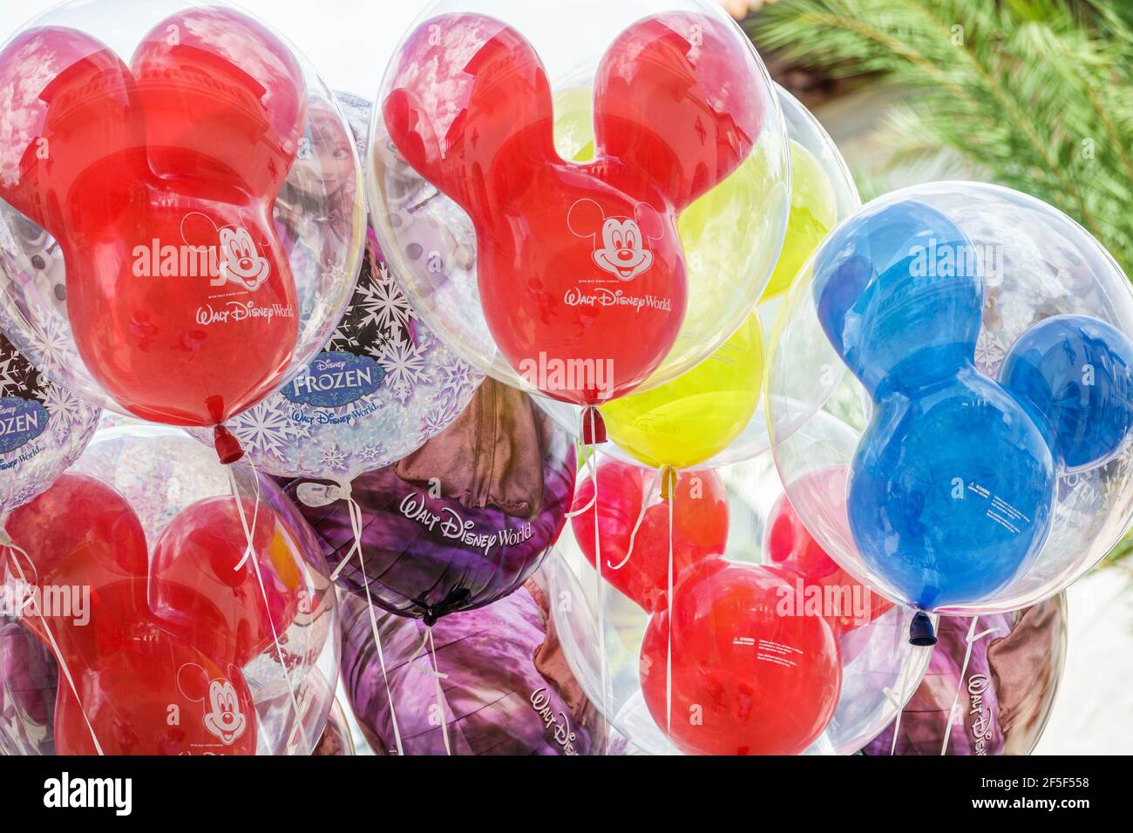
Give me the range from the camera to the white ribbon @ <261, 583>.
188.1 centimeters

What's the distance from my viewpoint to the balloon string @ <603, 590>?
205.4 centimeters

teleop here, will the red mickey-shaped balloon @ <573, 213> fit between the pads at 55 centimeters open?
yes

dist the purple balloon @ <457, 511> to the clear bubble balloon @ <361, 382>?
17.4 centimeters

